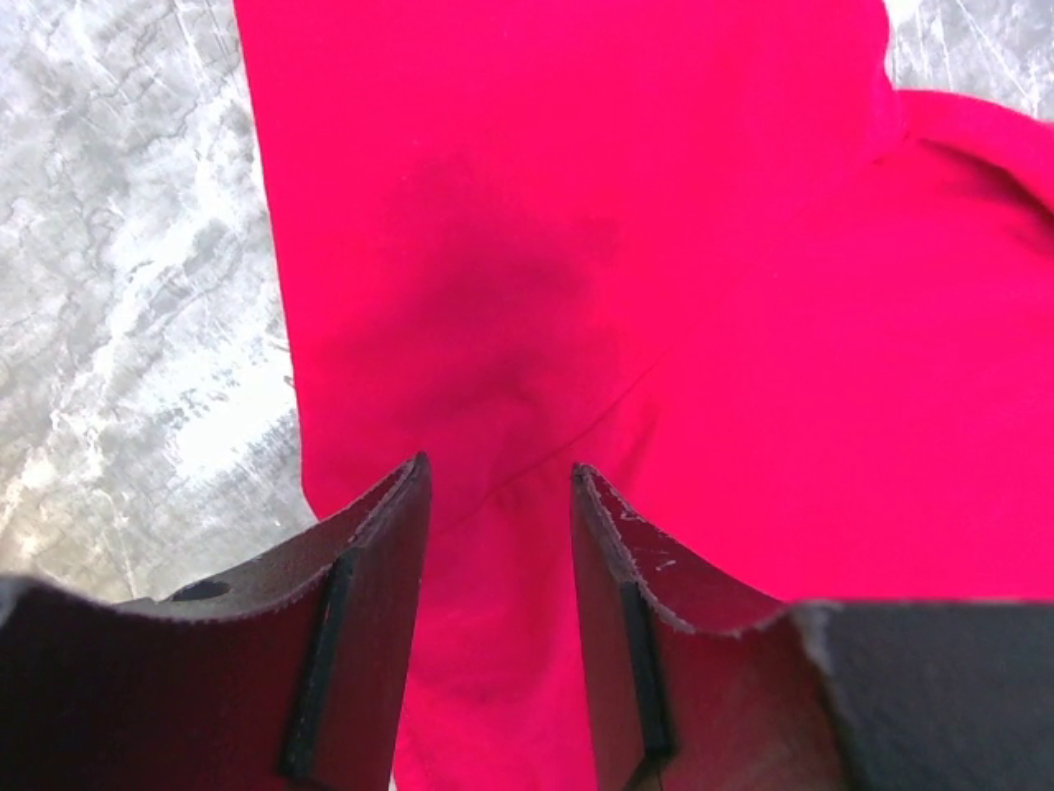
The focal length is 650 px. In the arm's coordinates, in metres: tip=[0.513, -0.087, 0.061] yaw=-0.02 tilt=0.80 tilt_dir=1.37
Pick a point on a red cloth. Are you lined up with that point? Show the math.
Red cloth: at (656, 243)
Where the gripper would land if it went straight down: (481, 446)
Gap right in the image ≈ 0.051 m
Gap up in the image ≈ 0.059 m
Image right, in the arm's axes = (cos(yaw), sin(yaw)) = (cos(-0.02), sin(-0.02)) = (1.000, -0.020)
Image up, in the arm's axes = (-sin(yaw), cos(yaw)) = (0.020, 1.000)
Move = gap right * image right + gap up * image up = 0.051 * (1.000, -0.020) + 0.059 * (0.020, 1.000) = (0.052, 0.058) m
Goal = tip + move = (0.513, -0.087) + (0.052, 0.058) = (0.565, -0.029) m
Length of the move = sqrt(0.052^2 + 0.058^2) = 0.078 m
Lined up (within 0.02 m)? 0.078 >= 0.02, so no
